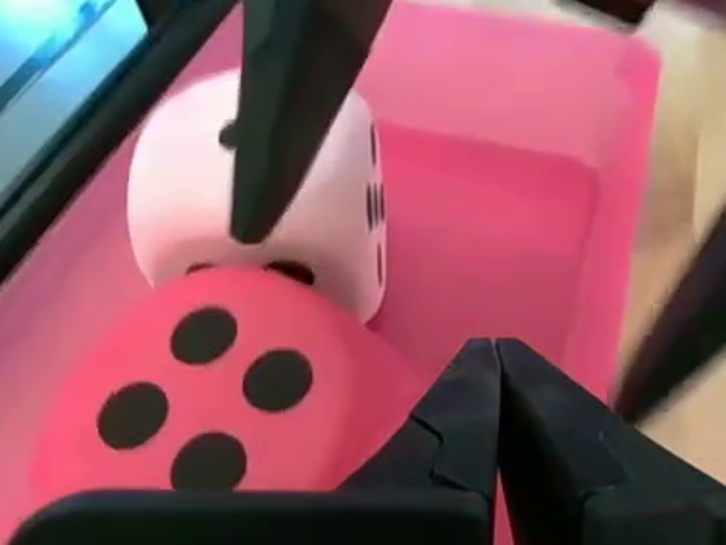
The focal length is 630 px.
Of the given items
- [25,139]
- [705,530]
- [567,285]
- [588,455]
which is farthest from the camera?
[25,139]

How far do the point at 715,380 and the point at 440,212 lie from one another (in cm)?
13.0

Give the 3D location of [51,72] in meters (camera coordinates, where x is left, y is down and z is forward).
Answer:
(0.769, -0.498, 1.609)

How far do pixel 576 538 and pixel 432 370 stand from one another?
0.575 feet

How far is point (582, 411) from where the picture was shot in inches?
2.94

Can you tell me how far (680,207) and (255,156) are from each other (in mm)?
217

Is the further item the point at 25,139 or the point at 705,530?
the point at 25,139

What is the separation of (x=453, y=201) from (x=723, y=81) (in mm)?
169

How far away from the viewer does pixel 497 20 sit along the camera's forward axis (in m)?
0.255

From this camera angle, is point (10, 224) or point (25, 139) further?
point (25, 139)

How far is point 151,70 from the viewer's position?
13.06 inches

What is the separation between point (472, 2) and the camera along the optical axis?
37.0 cm

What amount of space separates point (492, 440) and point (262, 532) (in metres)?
0.038

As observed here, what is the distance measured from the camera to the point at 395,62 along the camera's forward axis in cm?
29.4

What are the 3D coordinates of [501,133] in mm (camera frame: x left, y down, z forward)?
(-68, -68, 300)

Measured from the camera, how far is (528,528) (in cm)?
7.9

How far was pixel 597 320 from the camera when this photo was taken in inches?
9.35

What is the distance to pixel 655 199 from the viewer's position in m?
0.271

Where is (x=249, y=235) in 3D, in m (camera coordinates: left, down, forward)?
(0.023, -0.008, 0.133)

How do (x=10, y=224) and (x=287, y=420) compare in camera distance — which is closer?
(x=287, y=420)

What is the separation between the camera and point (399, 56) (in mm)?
292

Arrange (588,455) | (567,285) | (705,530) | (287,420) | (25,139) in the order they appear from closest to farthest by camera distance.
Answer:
(705,530), (588,455), (287,420), (567,285), (25,139)

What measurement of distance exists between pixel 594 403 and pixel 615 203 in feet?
0.702
